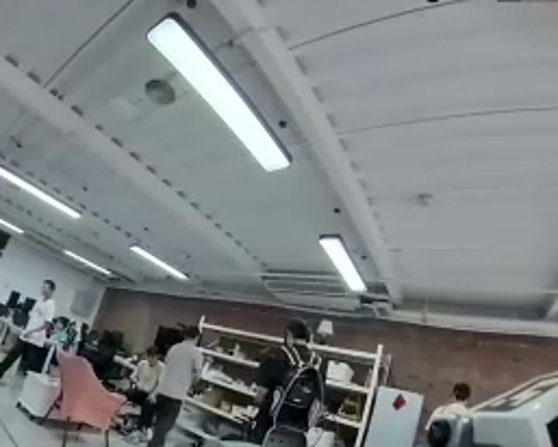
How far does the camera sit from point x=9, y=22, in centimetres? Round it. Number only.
179
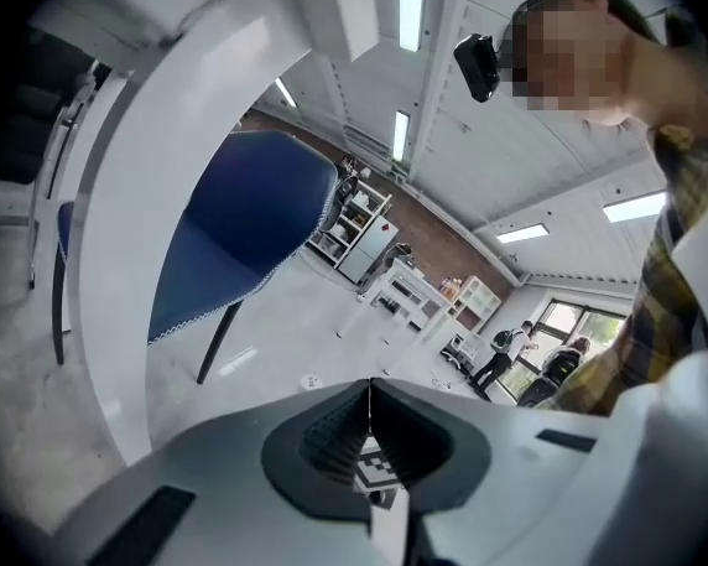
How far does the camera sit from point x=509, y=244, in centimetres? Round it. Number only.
328
